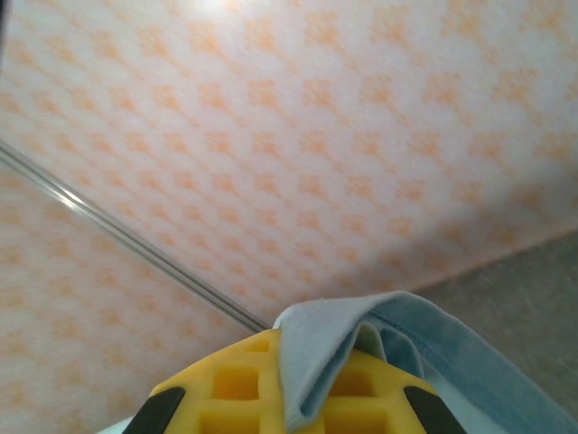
What's the camera's distance to the spot at (93, 205)? A rough figure will do.
=> approx. 89cm
please estimate depth for the spot at (217, 399)
A rough figure will do.
=> approx. 6cm
checking depth order, the spot at (340, 184) or the spot at (143, 318) nearer the camera?
=> the spot at (340, 184)
